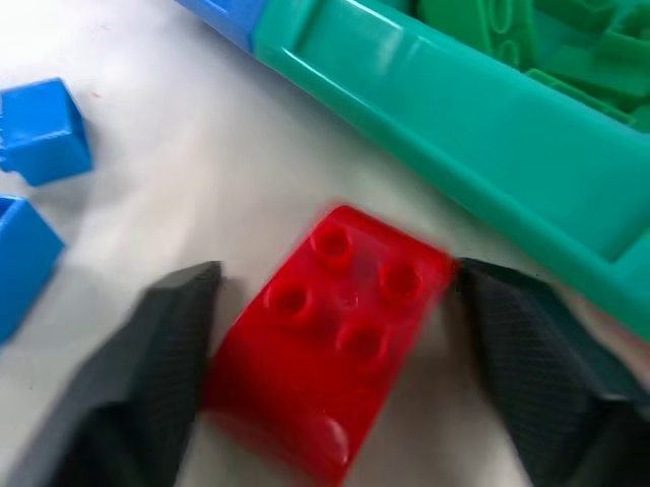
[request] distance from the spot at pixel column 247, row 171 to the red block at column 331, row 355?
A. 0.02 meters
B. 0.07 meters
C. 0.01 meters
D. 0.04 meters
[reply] B
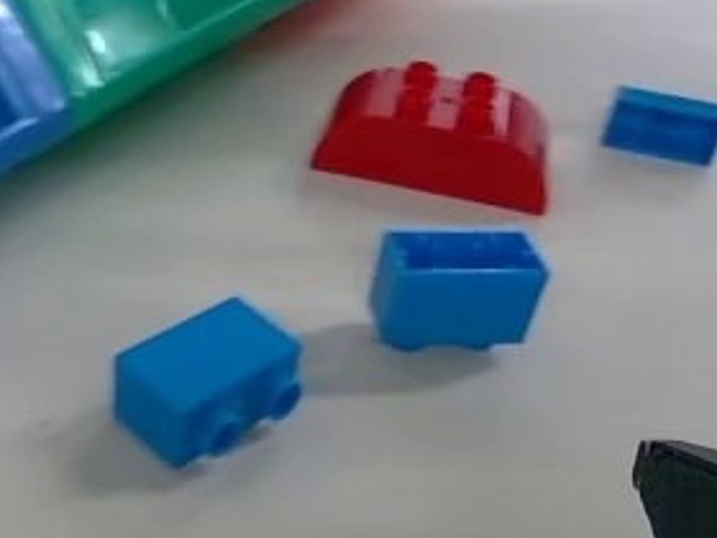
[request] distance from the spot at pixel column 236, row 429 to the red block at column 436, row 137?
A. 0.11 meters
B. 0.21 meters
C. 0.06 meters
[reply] A
